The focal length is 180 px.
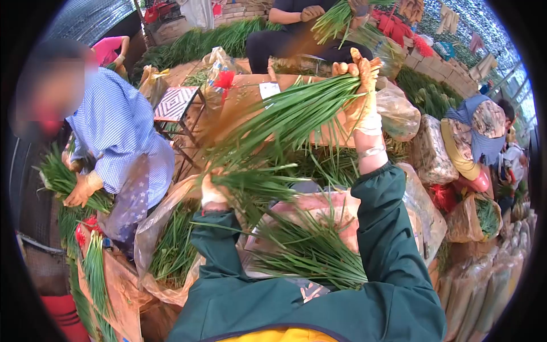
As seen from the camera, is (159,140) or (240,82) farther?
(240,82)

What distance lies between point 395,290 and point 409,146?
50.19 inches

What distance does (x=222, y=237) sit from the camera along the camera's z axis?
35.6 cm

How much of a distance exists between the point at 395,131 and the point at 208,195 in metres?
1.148

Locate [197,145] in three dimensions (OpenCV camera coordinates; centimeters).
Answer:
(-49.5, -15.5, 103.3)

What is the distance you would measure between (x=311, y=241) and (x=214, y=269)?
25.2 cm

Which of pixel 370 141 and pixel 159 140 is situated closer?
pixel 370 141

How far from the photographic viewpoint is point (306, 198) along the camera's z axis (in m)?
0.490

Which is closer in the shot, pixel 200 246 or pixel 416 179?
pixel 200 246

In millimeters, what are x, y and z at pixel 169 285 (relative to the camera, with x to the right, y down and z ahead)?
(-473, 517, 546)

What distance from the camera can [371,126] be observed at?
27.2cm

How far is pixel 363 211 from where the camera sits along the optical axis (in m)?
0.308

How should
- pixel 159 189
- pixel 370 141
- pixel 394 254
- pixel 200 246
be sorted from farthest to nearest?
pixel 159 189, pixel 200 246, pixel 370 141, pixel 394 254

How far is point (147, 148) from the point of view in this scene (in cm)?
53.1

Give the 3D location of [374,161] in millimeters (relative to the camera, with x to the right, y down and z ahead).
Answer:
(182, -16, 285)

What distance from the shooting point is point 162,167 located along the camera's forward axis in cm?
60.1

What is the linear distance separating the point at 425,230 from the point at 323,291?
29.23 inches

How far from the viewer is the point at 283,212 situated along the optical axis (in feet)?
1.586

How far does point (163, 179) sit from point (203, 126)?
1.932ft

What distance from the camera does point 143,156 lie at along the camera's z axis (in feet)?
1.705

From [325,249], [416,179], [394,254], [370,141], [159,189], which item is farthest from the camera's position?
[416,179]

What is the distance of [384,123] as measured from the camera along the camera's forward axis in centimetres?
94.8

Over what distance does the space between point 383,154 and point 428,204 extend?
0.770 meters
